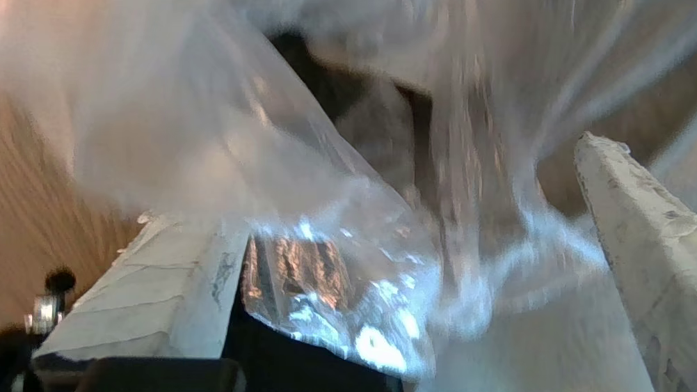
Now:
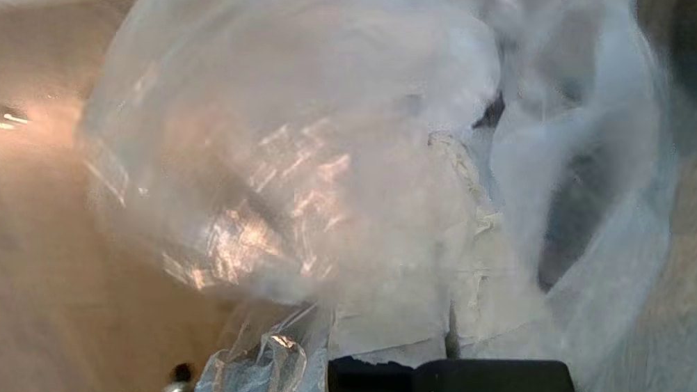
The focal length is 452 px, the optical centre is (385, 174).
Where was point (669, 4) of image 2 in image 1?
out of view
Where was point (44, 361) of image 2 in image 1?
out of view
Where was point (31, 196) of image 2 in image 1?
out of view
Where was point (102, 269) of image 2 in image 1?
out of view
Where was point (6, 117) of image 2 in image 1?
out of view
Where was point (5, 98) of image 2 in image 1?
out of view
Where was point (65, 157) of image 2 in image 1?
out of view
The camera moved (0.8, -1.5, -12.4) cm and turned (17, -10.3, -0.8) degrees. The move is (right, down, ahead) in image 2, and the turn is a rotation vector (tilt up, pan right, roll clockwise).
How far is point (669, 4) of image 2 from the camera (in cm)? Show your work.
Match in image 1: out of view, so can't triangulate
Estimated depth ≈ 47.9 cm
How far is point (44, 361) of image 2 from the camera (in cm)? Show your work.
Match in image 1: out of view, so can't triangulate
Estimated depth ≈ 71.9 cm
